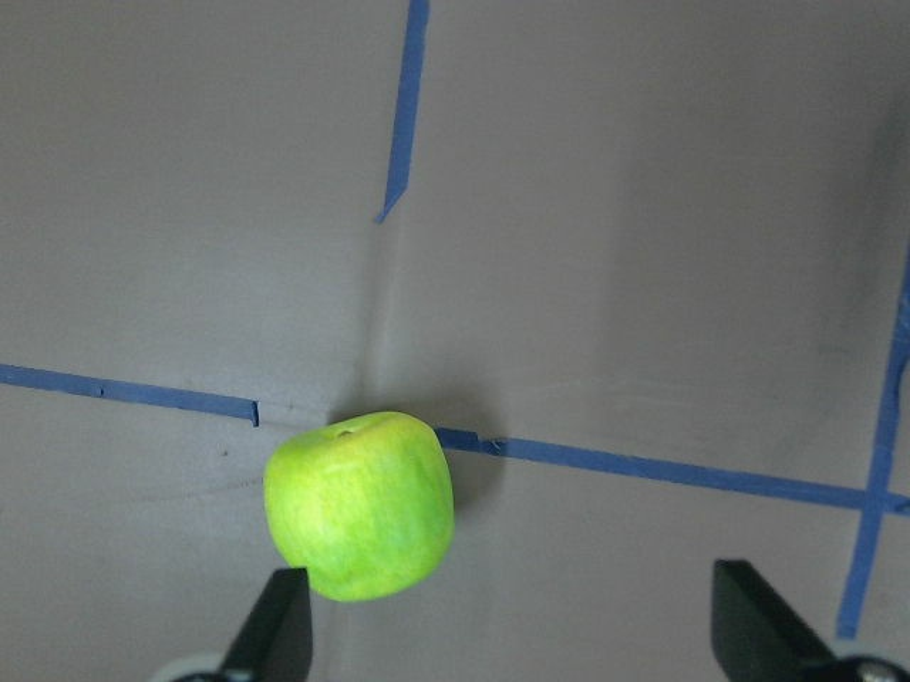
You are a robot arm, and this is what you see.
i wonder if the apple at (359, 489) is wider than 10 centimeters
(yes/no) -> no
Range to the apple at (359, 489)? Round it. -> From where the picture was taken, the apple at (359, 489) is about 26 centimeters away.
